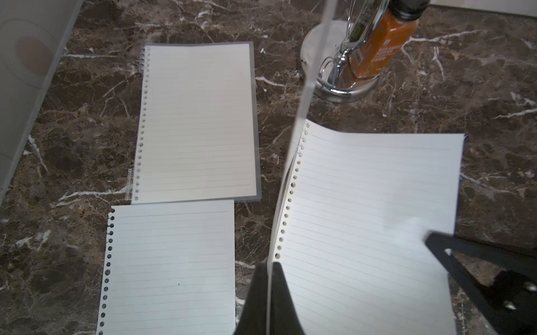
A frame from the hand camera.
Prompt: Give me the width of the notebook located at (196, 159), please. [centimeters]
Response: Something like 18.5 centimeters.

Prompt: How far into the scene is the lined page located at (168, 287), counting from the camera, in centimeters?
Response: 24.9 centimeters, roughly.

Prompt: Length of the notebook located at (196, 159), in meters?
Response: Probably 0.259 meters.

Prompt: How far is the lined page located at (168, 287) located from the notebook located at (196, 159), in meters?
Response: approx 0.166 meters

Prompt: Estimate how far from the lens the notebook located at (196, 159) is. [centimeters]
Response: About 28.3 centimeters from the camera.

